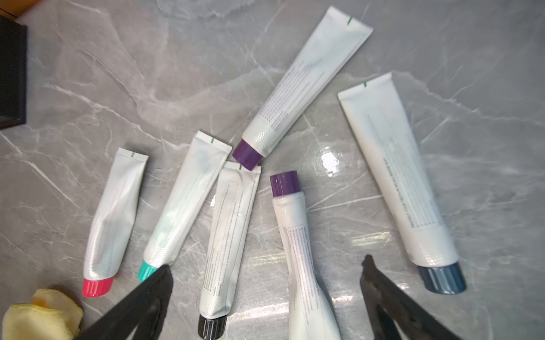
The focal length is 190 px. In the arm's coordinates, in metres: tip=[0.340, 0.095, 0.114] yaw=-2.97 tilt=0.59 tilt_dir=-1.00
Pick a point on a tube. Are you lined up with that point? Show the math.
Tube: pixel (339, 34)
Spot straight below the gripper: (289, 235)
Offset right in the image ≈ 0.047 m
Offset up in the image ≈ 0.179 m
Image right, in the arm's axes = (cos(yaw), sin(yaw)) = (cos(-2.97), sin(-2.97)) = (-0.985, -0.171)
Image up, in the arm's axes = (-sin(yaw), cos(yaw)) = (0.171, -0.985)
Move = offset right · image right + offset up · image up = 0.047 · (-0.985, -0.171) + 0.179 · (0.171, -0.985) = (-0.016, -0.184) m
Target = tip + move = (0.340, 0.095) + (-0.016, -0.184) = (0.324, -0.089) m
Length of the move = √((-0.016)² + (-0.184)²) = 0.185 m
Lined up (within 0.02 m)? 0.185 ≥ 0.02, so no
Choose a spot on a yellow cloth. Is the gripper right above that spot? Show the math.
Yellow cloth: pixel (44, 320)
Spot straight below the gripper: (289, 235)
Offset right in the image ≈ -0.301 m
Offset up in the image ≈ -0.117 m
Image right, in the arm's axes = (cos(yaw), sin(yaw)) = (cos(-2.97), sin(-2.97)) = (-0.985, -0.171)
Image up, in the arm's axes = (-sin(yaw), cos(yaw)) = (0.171, -0.985)
Move = offset right · image right + offset up · image up = -0.301 · (-0.985, -0.171) + (-0.117) · (0.171, -0.985) = (0.276, 0.167) m
Target = tip + move = (0.340, 0.095) + (0.276, 0.167) = (0.616, 0.262) m
Length of the move = √(0.276² + 0.167²) = 0.323 m
Lined up (within 0.02 m)? 0.323 ≥ 0.02, so no
